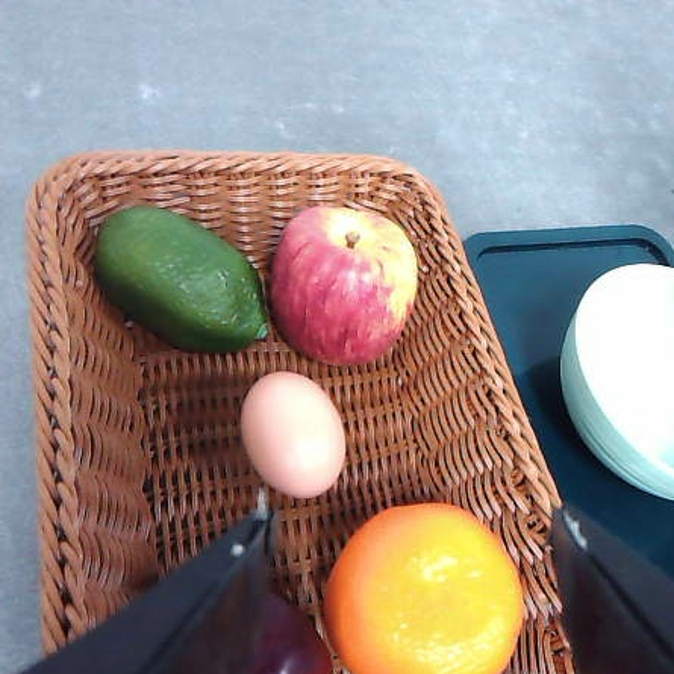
**Would the basket at (x=146, y=476) be right of centre in a horizontally flipped copy of this image?**
Yes

**Of the orange at (x=424, y=606) and the brown egg at (x=294, y=438), how many sit further right in the photo than the brown egg at (x=294, y=438): none or one?**
One

